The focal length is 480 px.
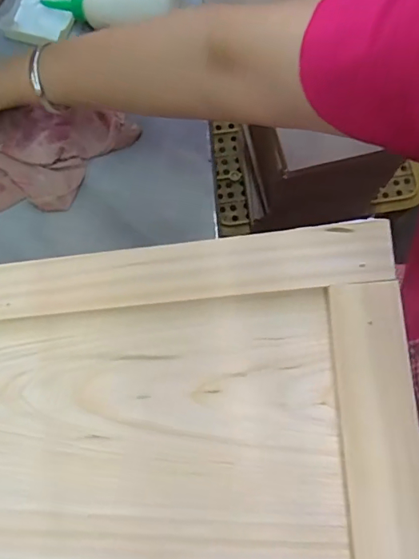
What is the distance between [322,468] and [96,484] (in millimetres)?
95

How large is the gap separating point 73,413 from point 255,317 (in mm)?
92

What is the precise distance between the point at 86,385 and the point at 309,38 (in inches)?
8.43

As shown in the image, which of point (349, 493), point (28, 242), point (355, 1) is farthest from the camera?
point (28, 242)

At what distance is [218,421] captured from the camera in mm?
214

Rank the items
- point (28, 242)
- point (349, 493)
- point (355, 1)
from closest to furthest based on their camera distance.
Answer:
point (349, 493)
point (355, 1)
point (28, 242)

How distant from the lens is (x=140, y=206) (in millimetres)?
471

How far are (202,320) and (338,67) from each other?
150 millimetres

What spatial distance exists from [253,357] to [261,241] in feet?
0.166

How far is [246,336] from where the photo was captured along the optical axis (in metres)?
0.217

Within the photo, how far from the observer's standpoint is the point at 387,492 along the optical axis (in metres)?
0.194

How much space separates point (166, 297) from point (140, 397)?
4.6cm

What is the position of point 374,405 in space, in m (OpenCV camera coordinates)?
(0.065, 0.048, 0.201)

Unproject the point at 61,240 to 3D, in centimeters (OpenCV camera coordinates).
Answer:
(-14.5, -4.1, 46.3)

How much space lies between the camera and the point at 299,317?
21.5 centimetres

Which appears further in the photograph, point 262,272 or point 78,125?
point 78,125

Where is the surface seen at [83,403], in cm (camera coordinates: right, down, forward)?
(-5.7, 5.4, 22.2)

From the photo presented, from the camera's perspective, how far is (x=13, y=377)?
0.744 feet

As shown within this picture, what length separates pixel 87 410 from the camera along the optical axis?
0.221m

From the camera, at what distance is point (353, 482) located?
0.201 m

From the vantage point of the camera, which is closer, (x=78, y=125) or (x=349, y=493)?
(x=349, y=493)

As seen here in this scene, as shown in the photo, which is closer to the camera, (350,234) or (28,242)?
(350,234)

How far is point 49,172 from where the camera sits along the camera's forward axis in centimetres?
46.5
